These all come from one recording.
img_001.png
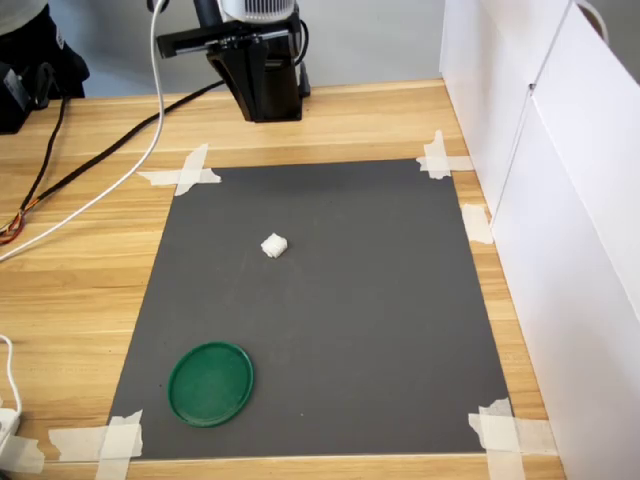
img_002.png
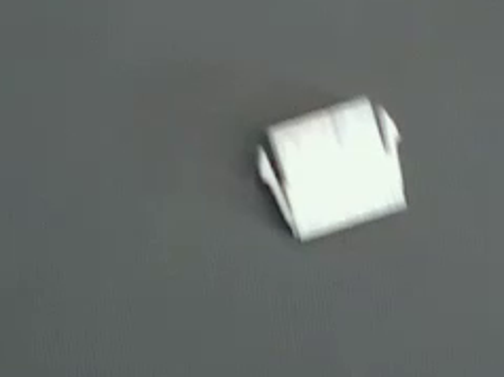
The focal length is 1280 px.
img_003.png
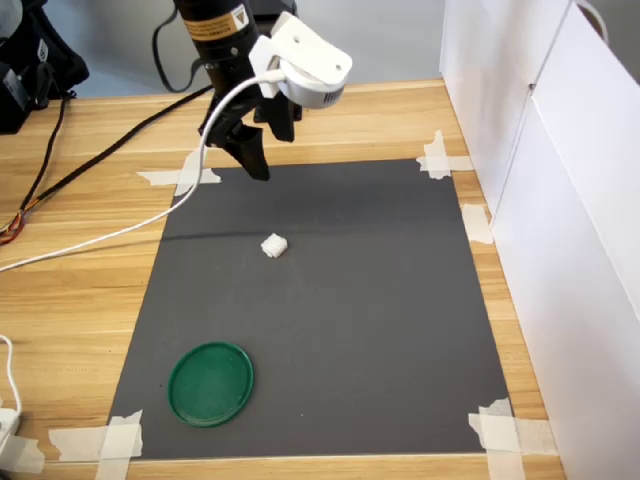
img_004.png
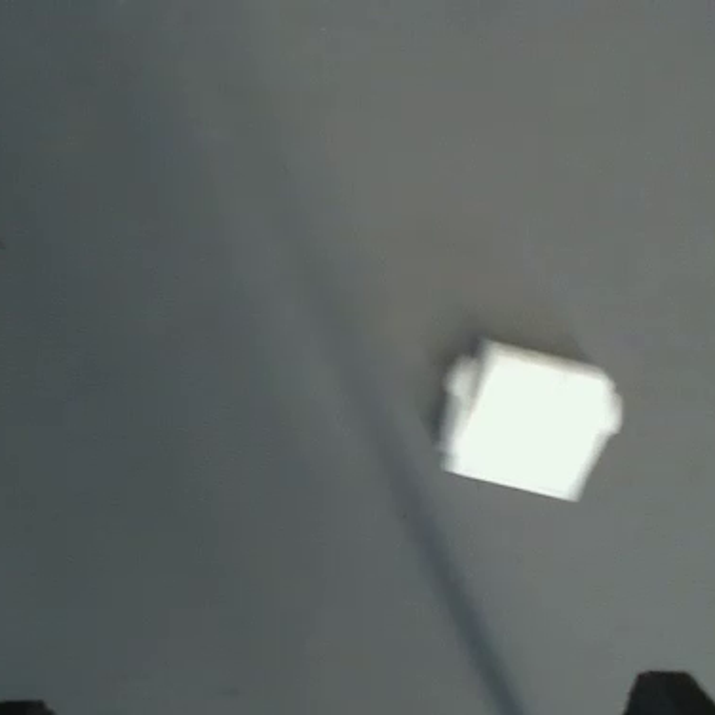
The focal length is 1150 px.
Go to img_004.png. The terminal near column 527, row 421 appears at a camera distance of 21.7 centimeters.
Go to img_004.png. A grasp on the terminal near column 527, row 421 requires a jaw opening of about 3.5 centimeters.
